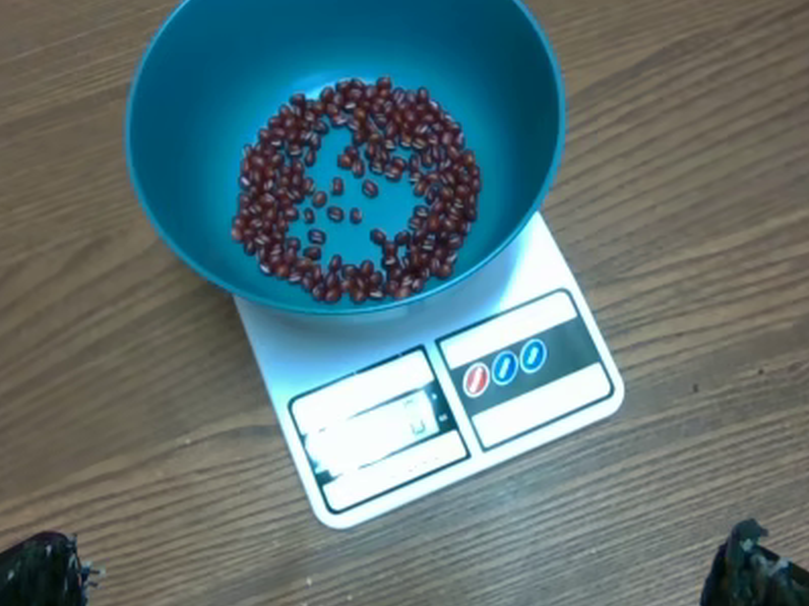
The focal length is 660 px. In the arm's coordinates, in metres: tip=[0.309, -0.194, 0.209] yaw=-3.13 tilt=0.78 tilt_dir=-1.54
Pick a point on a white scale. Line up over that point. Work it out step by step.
White scale: at (423, 391)
Where the gripper would land: (409, 566)
Offset right in the picture ≈ 0.006 m
Offset up in the picture ≈ 0.076 m
Picture right, in the arm's axes = (cos(yaw), sin(yaw)) = (cos(-3.13), sin(-3.13)) = (-1.000, -0.012)
Picture up, in the arm's axes = (-sin(yaw), cos(yaw)) = (0.012, -1.000)
Move = offset right × picture right + offset up × picture up = 0.006 × (-1.000, -0.012) + 0.076 × (0.012, -1.000) = (-0.005, -0.076) m
Goal = tip + move = (0.309, -0.194) + (-0.005, -0.076) = (0.304, -0.270) m
Length of the move = √((-0.005)² + (-0.076)²) = 0.076 m
Lined up before moving (within 0.02 m)? 0.076 ≥ 0.02, so no
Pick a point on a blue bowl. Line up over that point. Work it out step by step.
Blue bowl: at (273, 33)
Where the gripper would land: (409, 566)
Offset right in the picture ≈ -0.062 m
Offset up in the picture ≈ 0.228 m
Picture right, in the arm's axes = (cos(yaw), sin(yaw)) = (cos(-3.13), sin(-3.13)) = (-1.000, -0.012)
Picture up, in the arm's axes = (-sin(yaw), cos(yaw)) = (0.012, -1.000)
Move = offset right × picture right + offset up × picture up = -0.062 × (-1.000, -0.012) + 0.228 × (0.012, -1.000) = (0.065, -0.227) m
Goal = tip + move = (0.309, -0.194) + (0.065, -0.227) = (0.374, -0.421) m
Length of the move = √(0.065² + (-0.227)²) = 0.236 m
Lined up before moving (within 0.02 m)? 0.236 ≥ 0.02, so no
